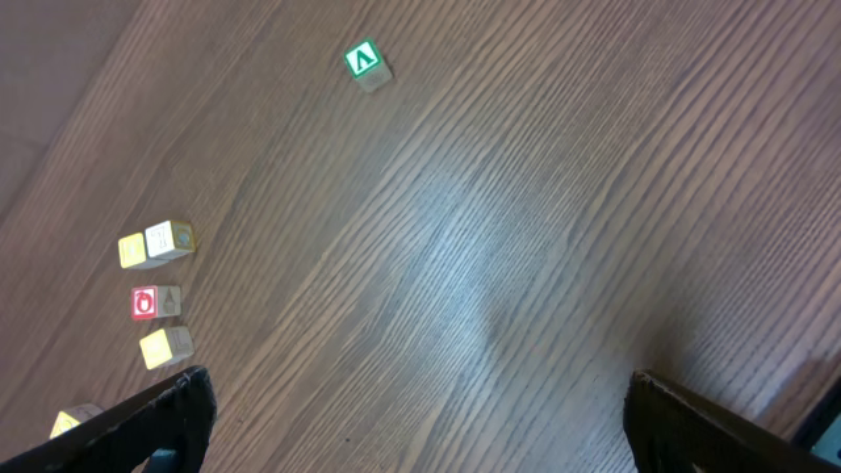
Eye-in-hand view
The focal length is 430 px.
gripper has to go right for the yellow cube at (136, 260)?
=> no
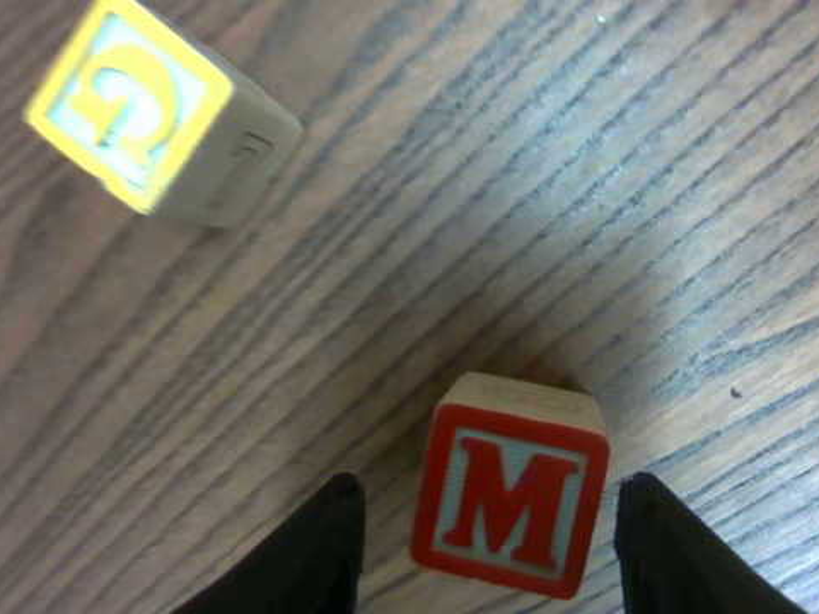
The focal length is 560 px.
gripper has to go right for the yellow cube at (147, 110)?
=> no
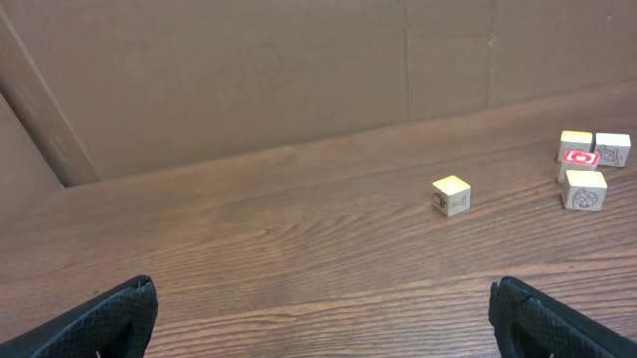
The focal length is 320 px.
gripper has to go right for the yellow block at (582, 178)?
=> yes
